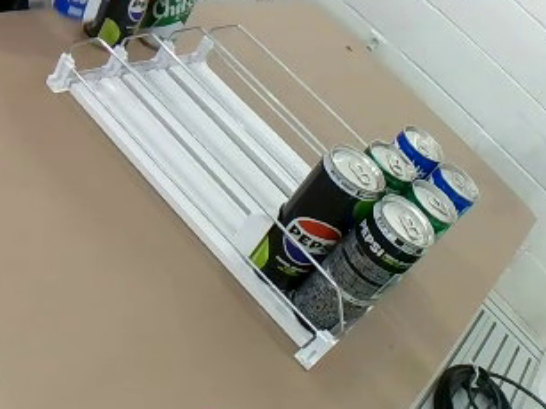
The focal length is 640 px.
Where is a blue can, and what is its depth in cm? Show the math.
Location: (454, 182)
Edge pixels: (439, 165), (472, 204)
Size in pixels = √((472 - 439)² + (204 - 165)²) = 51 px
Real size ≈ 5.1 cm
Depth = focal length × real size / size in pixels = 640 × 5.1 / 51 = 64.0 cm
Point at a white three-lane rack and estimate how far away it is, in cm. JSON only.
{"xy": [194, 111], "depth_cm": 69.9}
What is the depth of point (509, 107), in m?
1.931
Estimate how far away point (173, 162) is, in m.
0.619
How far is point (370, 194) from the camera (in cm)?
50.5
